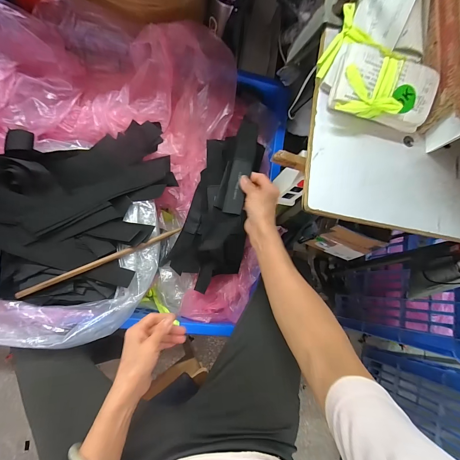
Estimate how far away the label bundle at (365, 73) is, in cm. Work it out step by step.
Endpoints: (336, 72), (433, 103)
Real size ~ 11.9 cm
Size in pixels = sqrt((433 - 336)**2 + (103 - 72)**2) = 102 px
Focal length ~ 250 px
Distance from the camera = focal length * real size / size in pixels = 250 * 11.9 / 102 = 29.2 cm
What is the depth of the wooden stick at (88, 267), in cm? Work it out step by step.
Endpoints: (14, 297), (180, 229)
Real size ~ 37.7 cm
Size in pixels = sqrt((180 - 14)**2 + (297 - 229)**2) = 179 px
Distance from the camera = focal length * real size / size in pixels = 250 * 37.7 / 179 = 52.7 cm
